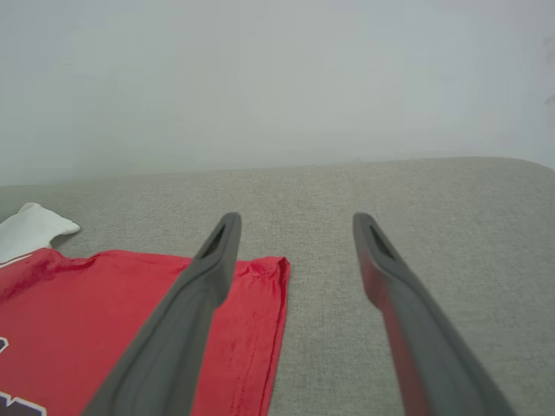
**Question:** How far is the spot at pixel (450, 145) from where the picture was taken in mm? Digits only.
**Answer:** 523

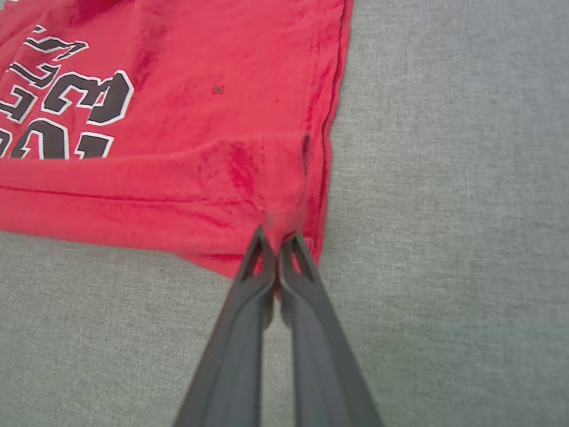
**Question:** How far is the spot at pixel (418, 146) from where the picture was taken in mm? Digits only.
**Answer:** 172

